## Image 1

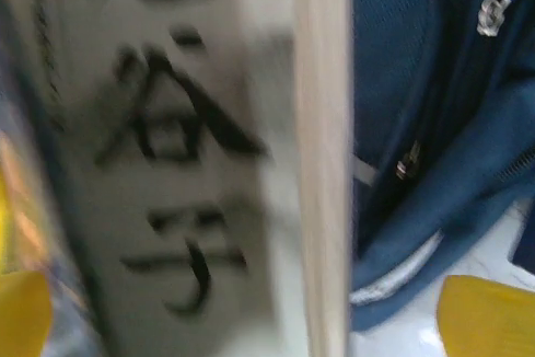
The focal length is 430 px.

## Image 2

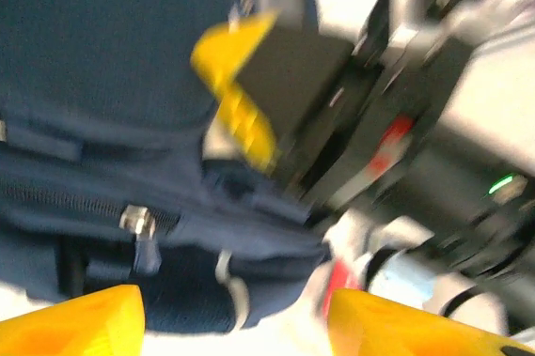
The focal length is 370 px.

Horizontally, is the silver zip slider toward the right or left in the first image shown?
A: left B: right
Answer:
B
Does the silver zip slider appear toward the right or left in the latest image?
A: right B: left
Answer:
B
